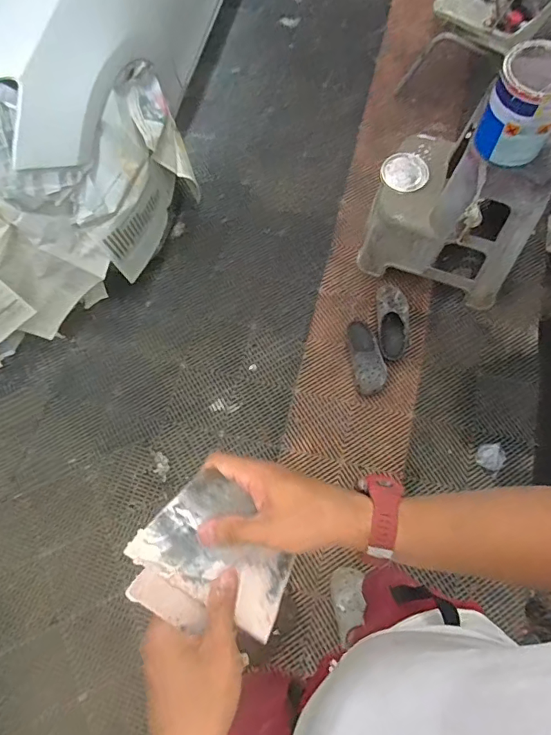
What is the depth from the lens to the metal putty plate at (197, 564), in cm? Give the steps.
Edge pixels: (127, 544), (273, 628)
Physical span parallel to the image plane ~ 15.1 cm
Apparent span = sqrt((273 - 127)**2 + (628 - 544)**2) = 168 px
Focal length ~ 470 px
Distance = focal length * physical span / apparent span = 470 * 15.1 / 168 = 42.2 cm
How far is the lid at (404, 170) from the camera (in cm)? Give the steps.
Edge pixels: (379, 172), (429, 172)
Physical span parallel to the image plane ~ 16.6 cm
Apparent span = 429 - 379 = 50 px
Distance = focal length * physical span / apparent span = 470 * 16.6 / 50 = 156.0 cm
